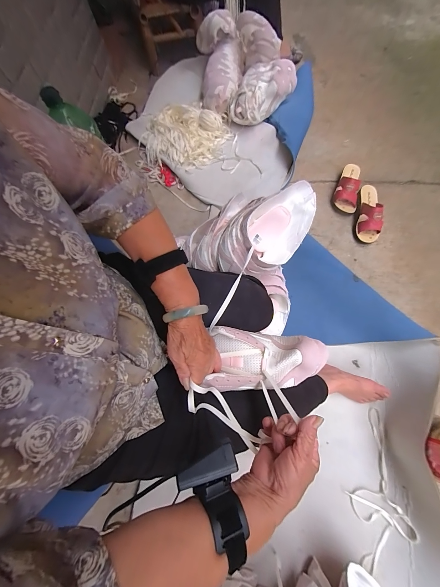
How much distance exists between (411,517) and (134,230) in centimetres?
91.1

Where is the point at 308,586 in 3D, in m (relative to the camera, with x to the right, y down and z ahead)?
(0.196, 0.651, 0.515)

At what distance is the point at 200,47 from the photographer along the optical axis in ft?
3.319

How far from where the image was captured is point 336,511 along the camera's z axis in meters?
0.604

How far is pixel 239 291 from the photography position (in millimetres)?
436

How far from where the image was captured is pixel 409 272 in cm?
80.5

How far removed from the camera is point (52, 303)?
19.2 cm

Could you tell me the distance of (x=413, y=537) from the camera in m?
0.563

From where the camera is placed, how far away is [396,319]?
65.6 cm

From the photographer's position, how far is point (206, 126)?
96.4 cm

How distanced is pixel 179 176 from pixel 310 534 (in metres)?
1.217

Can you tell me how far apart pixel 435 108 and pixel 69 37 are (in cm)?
147.3

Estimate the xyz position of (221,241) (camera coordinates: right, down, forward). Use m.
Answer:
(0.004, -0.124, 0.556)

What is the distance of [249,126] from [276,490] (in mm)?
1182

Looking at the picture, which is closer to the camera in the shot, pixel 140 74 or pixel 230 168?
pixel 230 168

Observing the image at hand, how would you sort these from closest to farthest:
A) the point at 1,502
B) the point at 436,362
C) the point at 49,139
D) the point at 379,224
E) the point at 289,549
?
the point at 1,502, the point at 49,139, the point at 289,549, the point at 436,362, the point at 379,224

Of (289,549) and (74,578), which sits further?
(289,549)

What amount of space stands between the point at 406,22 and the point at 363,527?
2056mm

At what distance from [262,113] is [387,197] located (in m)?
0.592

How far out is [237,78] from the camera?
94.4 cm

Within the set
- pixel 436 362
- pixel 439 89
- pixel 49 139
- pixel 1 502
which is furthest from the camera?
pixel 439 89

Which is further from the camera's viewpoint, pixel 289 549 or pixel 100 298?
pixel 289 549

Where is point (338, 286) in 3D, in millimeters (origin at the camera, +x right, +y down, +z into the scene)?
(375, -23, 730)
